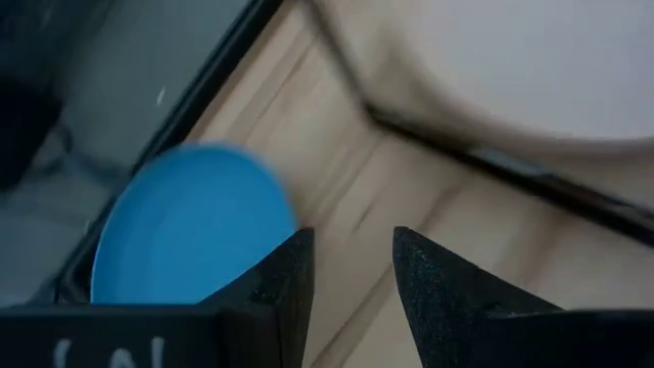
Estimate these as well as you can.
fingertips to the blue plate @ <189, 230>, forward component along the tool axis only (millimetres)? Leave out the unit. 167
side-to-side offset of the blue plate @ <189, 230> from fingertips
Give it in millimetres. left 136
